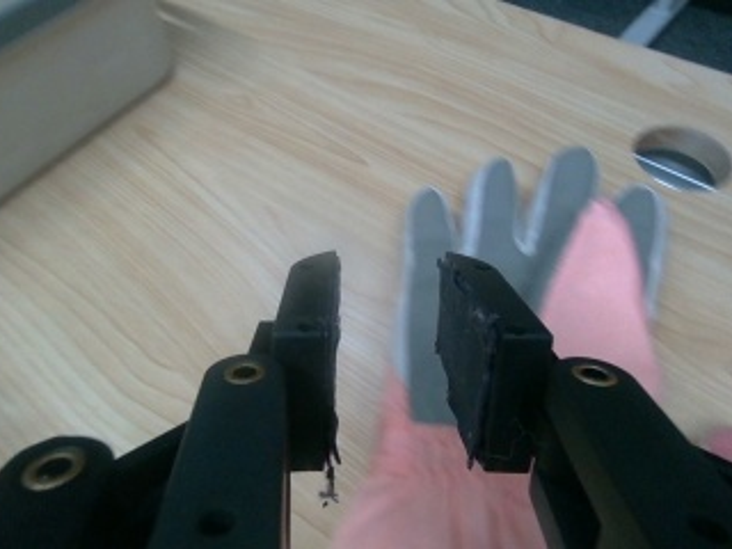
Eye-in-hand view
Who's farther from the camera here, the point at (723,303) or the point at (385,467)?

The point at (723,303).

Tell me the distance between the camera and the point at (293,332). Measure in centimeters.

About 7.5 centimetres.

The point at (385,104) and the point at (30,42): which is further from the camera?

The point at (385,104).

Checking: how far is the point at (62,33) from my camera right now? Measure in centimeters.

About 25.7 centimetres.

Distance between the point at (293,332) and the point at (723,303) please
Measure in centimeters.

About 23.5 centimetres.

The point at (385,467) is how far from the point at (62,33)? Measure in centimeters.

About 27.3 centimetres.

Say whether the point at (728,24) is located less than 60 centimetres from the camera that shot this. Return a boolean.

False

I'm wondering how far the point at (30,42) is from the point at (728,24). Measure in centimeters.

About 164.4 centimetres.

